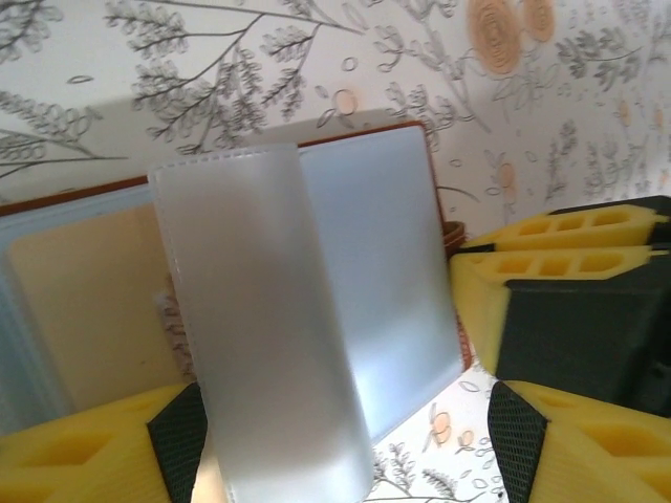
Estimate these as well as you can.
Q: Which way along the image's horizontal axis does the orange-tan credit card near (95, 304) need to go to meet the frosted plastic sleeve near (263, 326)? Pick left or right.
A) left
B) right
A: B
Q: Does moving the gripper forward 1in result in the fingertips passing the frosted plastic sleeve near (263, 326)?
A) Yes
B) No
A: A
